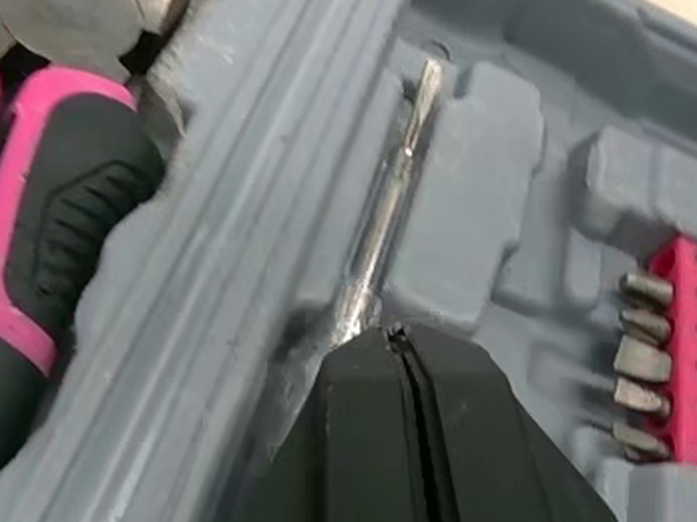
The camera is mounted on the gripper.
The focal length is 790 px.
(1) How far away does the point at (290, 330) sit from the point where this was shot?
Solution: 11.1 cm
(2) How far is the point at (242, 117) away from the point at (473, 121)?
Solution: 4.3 cm
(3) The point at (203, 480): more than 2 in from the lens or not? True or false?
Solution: True
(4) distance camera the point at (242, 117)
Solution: 12.5 cm
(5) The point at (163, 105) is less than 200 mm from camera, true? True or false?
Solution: True
